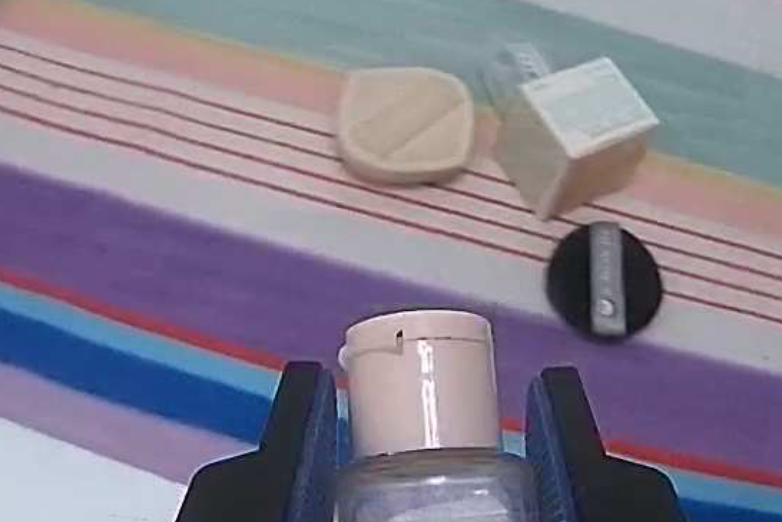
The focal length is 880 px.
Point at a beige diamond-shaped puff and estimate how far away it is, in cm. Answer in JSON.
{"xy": [400, 124], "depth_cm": 40.5}
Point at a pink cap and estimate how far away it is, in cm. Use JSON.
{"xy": [416, 369], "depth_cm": 11.4}
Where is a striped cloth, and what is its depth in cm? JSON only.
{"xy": [113, 214], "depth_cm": 37.1}
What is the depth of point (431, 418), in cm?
11.1
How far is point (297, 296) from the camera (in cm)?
36.3
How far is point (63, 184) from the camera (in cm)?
37.5
